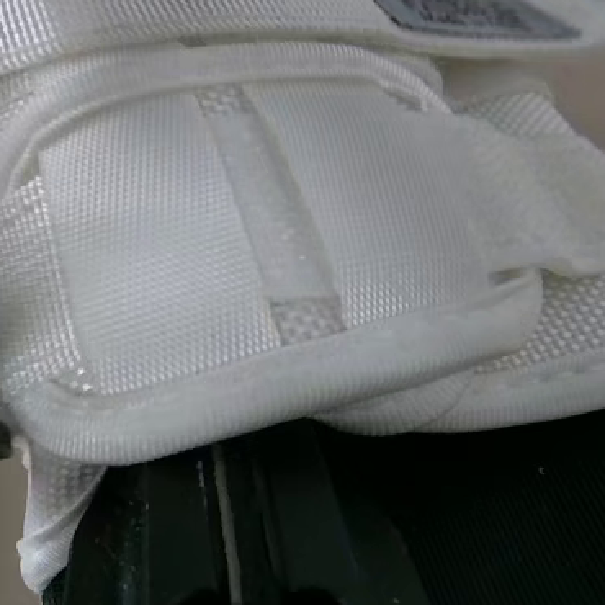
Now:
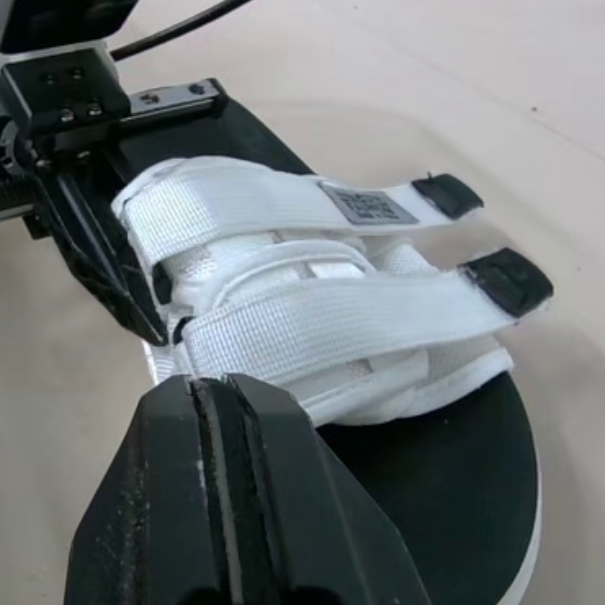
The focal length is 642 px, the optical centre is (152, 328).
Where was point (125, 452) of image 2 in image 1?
on the gripper
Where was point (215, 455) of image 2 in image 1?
on the gripper
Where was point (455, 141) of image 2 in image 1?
out of view
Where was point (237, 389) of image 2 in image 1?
on the gripper
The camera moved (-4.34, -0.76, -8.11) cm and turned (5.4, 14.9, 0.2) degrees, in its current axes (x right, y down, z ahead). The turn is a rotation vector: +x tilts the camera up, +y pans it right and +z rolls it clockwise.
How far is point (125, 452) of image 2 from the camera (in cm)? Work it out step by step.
Same point in image 1: it moves with the camera, so can't triangulate
Estimated depth ≈ 7.5 cm
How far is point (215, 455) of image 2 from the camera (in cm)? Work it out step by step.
Same point in image 1: it moves with the camera, so can't triangulate
Estimated depth ≈ 6.9 cm
